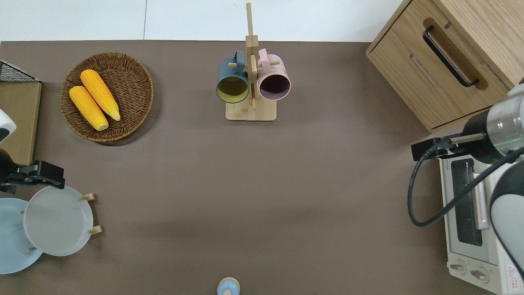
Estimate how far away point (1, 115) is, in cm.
39.5
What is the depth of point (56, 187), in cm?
53.3
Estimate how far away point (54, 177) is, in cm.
49.1
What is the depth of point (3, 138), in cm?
39.8
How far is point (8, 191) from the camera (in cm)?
53.3
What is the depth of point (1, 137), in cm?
39.6
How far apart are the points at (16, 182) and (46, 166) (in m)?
0.05
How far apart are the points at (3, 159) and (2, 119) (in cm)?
7.9
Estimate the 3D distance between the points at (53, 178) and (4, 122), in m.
0.13
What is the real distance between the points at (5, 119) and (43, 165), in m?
0.10
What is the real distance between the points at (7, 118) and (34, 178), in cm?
13.8
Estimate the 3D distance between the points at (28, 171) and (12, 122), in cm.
10.1
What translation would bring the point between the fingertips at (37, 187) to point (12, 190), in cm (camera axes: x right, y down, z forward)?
-4.2, 0.5, -0.6
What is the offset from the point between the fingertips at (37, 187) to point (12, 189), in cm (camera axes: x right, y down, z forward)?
-4.2, 0.3, -0.7
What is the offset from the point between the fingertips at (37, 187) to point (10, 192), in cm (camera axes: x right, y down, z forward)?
-4.1, 0.9, -1.1
